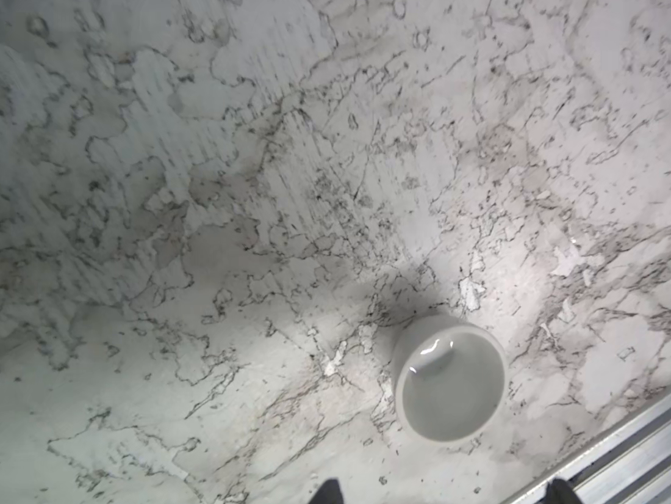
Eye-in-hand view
1. From the camera, how far is the point at (518, 10)?
15.8 cm
2. depth from camera for the point at (645, 245)
17.8 cm
3. what's the real distance the point at (173, 306) to the point at (658, 377)
24.0 cm
4. Measure the point at (640, 124) to the point at (645, 245), straight line.
5.6 cm
